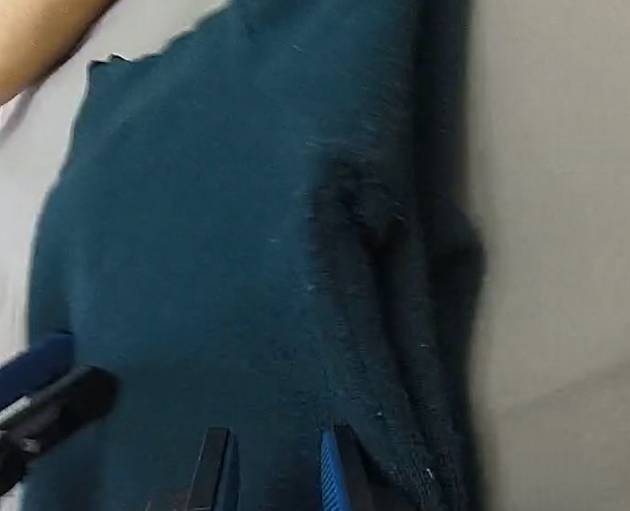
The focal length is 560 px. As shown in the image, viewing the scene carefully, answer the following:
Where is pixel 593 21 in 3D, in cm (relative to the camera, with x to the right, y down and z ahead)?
(8.8, -7.5, 15.0)

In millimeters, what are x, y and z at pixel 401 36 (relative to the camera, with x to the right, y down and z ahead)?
(28, -69, 167)

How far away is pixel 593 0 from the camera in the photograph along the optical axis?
0.503 feet

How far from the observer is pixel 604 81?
0.142m

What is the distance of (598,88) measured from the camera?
0.142m

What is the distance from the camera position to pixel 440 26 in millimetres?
187

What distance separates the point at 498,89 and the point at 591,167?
4.3 cm

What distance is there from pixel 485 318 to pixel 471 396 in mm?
20

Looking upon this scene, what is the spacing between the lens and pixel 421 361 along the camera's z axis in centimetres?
13.1

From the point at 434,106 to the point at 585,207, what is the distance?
0.209 feet

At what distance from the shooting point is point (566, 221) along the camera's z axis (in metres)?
0.136

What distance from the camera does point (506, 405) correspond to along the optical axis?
5.00 inches

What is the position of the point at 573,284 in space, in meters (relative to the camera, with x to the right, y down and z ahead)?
(0.064, 0.006, 0.129)

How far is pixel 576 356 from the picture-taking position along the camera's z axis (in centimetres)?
12.1

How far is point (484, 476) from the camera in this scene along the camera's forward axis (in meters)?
0.122
